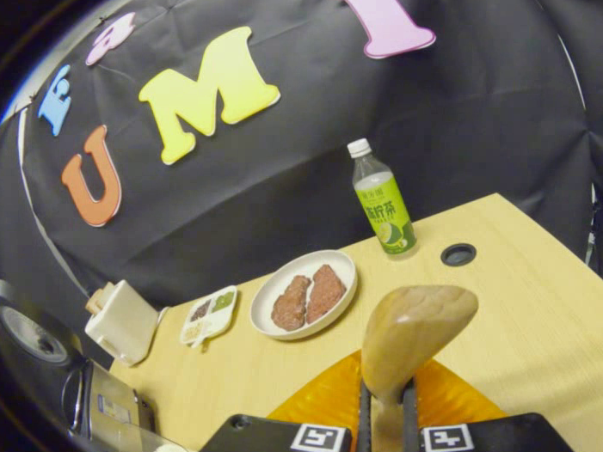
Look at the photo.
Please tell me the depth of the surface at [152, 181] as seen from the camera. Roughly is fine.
72 centimeters.
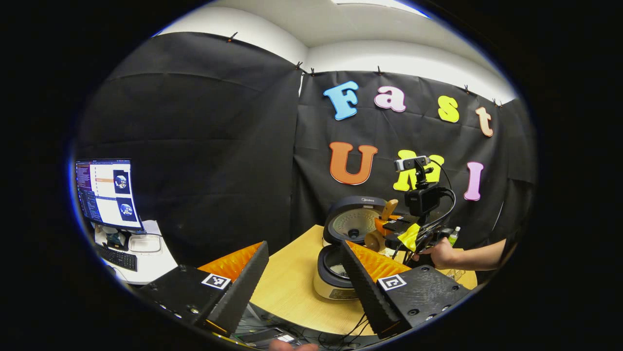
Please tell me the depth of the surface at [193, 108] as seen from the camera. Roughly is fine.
51 centimeters.
